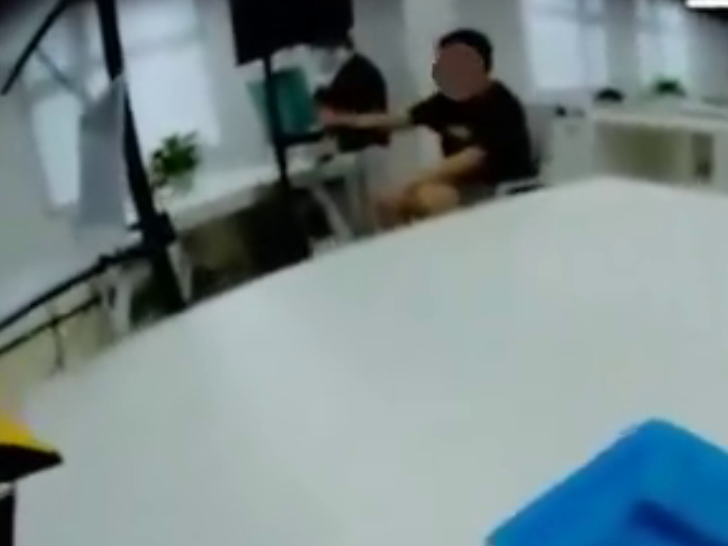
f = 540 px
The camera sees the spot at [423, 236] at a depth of 0.837 m.
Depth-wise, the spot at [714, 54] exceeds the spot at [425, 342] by 4.204 m.
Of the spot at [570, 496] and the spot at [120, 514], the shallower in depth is the spot at [570, 496].
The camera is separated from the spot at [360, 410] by 0.404 m.
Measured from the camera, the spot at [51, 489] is 0.394 m away.
